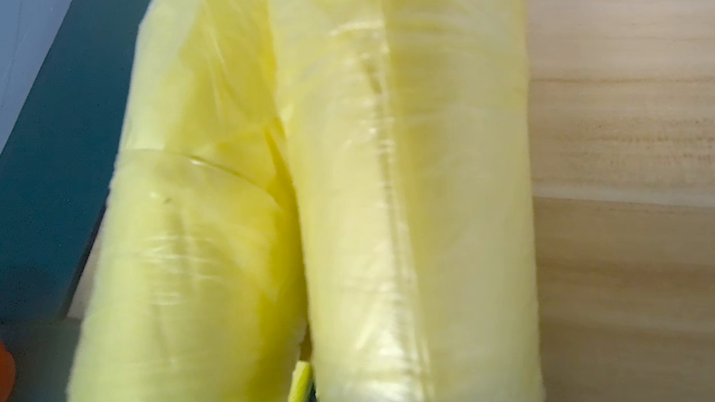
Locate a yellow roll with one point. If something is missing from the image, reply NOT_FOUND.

(x=408, y=188)

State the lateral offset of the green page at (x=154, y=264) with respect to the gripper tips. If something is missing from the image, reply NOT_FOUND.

NOT_FOUND

